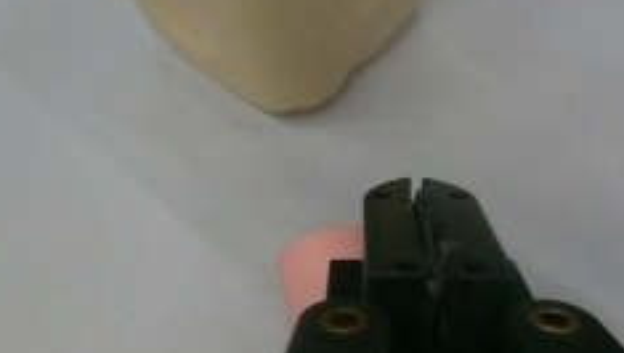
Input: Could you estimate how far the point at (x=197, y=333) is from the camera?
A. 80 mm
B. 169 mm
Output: B
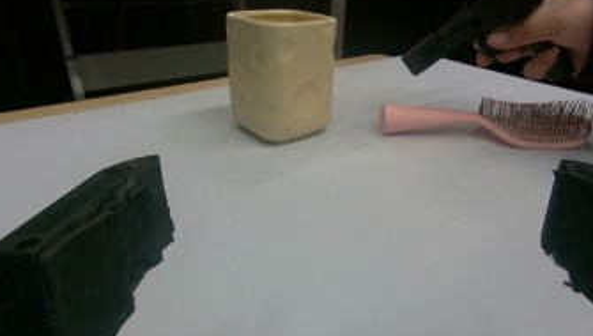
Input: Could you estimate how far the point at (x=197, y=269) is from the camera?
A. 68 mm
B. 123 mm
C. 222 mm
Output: C
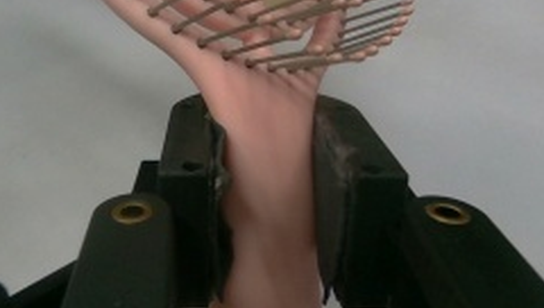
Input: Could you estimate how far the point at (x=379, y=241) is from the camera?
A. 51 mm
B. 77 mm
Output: B
